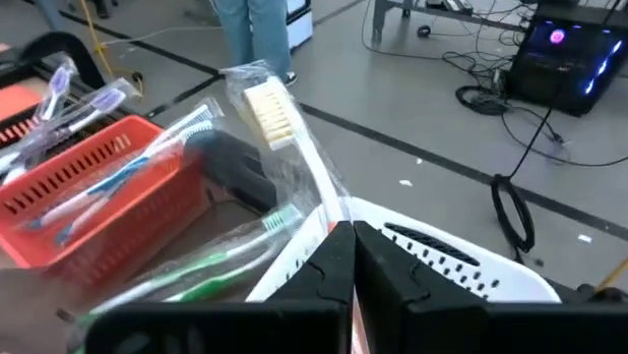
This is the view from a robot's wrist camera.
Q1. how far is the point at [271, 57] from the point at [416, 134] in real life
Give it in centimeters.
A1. 90.9 centimeters

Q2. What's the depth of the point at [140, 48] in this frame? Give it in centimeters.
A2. 243.6 centimeters

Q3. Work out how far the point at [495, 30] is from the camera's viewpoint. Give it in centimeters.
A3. 266.6 centimeters

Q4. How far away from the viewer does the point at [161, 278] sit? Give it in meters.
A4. 0.246 meters

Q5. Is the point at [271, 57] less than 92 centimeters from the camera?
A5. no

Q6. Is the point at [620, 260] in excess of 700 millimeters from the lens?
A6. yes

